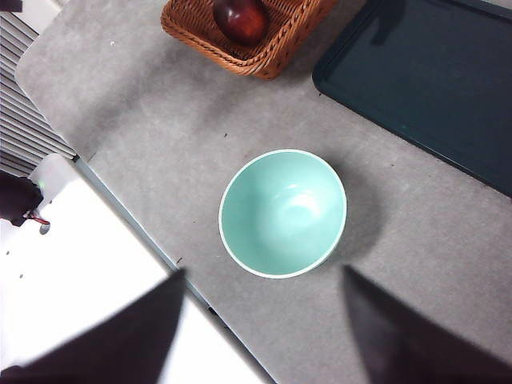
1. how much further forward from the gripper tips to the teal bowl at (x=282, y=212)
Tell me briefly.
Roughly 23.6 cm.
2. how about the plum at (x=240, y=20), up or down from the tool axis in the gripper cam? Tell me briefly.
Camera frame says up.
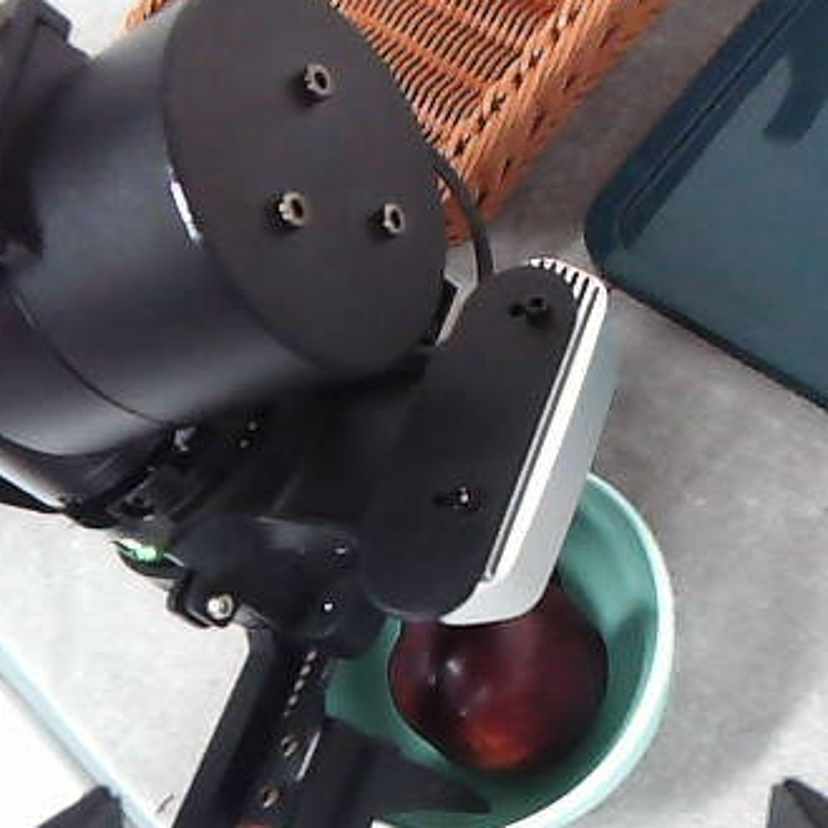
3. how much further forward from the gripper tips to the bowl at (x=640, y=630)
Tell me briefly.
Roughly 18.2 cm.
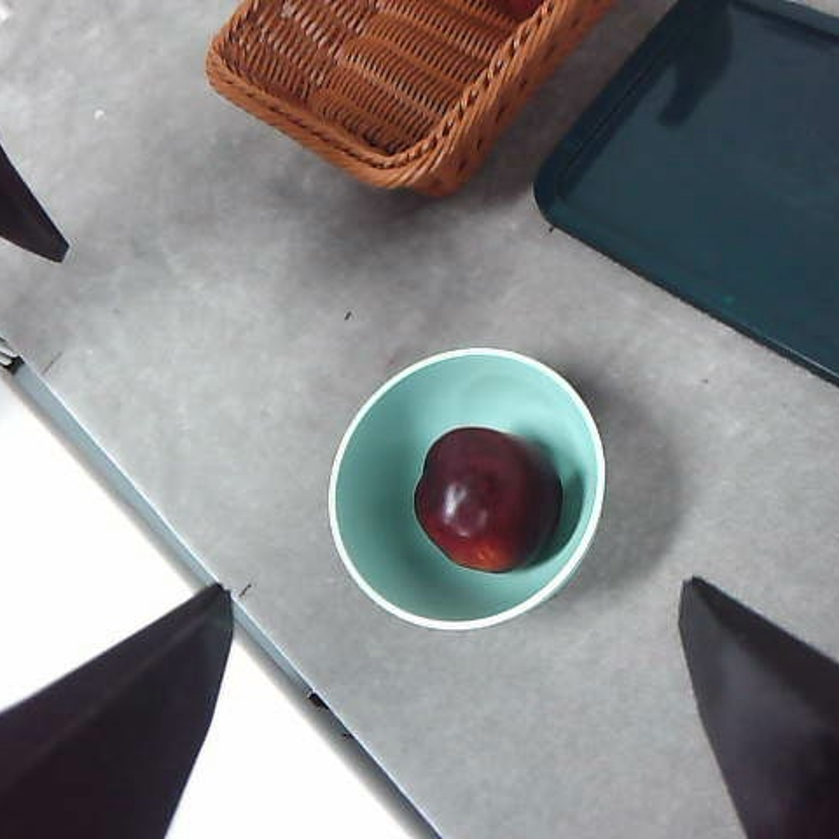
4. how much further forward from the gripper tips to the bowl at (x=381, y=455)
Tell me briefly.
Roughly 22.4 cm.
